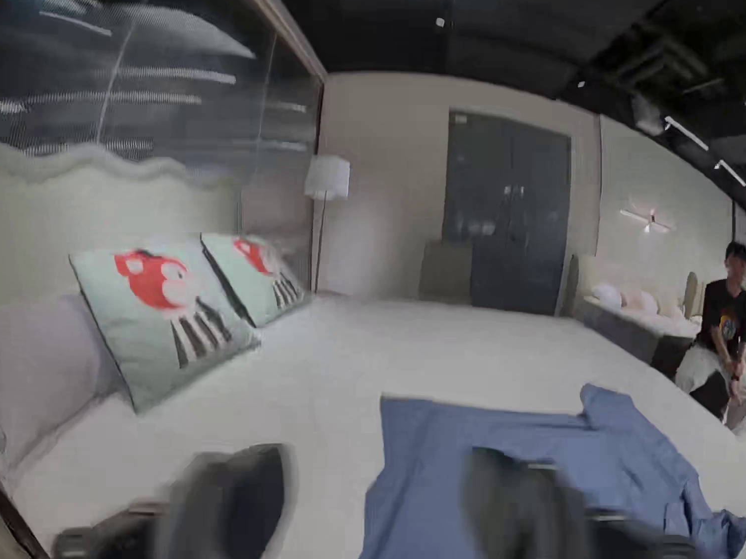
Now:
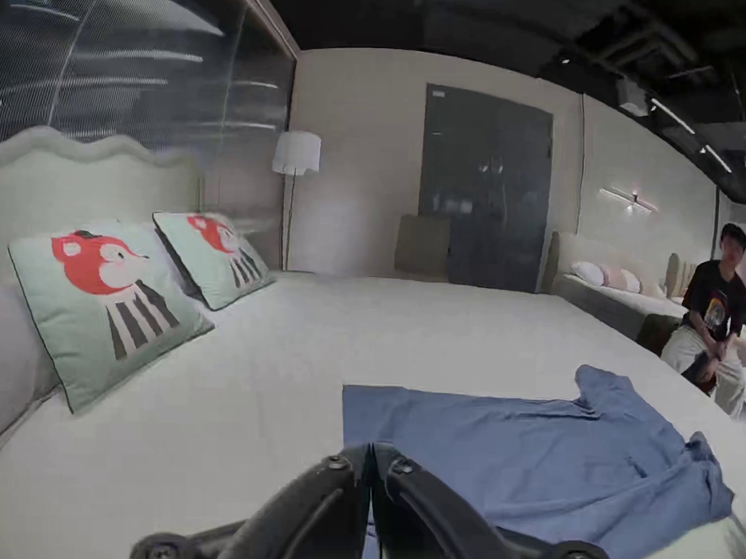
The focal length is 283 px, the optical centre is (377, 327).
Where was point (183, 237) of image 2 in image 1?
[229, 259]
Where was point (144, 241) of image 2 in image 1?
[195, 262]
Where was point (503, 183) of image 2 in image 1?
[524, 206]
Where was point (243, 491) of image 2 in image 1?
[304, 477]
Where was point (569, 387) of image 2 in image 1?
[573, 403]
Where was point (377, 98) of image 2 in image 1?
[402, 124]
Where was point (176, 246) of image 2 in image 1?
[222, 267]
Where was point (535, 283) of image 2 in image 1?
[555, 306]
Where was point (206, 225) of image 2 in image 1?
[250, 248]
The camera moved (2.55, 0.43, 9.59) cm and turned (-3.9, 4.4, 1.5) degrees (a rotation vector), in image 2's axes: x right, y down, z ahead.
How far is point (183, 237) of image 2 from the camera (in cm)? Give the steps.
Same point in image 1: (229, 259)
Lens distortion: too large to triangulate
Estimated depth ~ 74.7 cm
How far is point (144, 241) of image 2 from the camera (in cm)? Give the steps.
Same point in image 1: (195, 262)
Lens distortion: too large to triangulate
Estimated depth ~ 53.6 cm
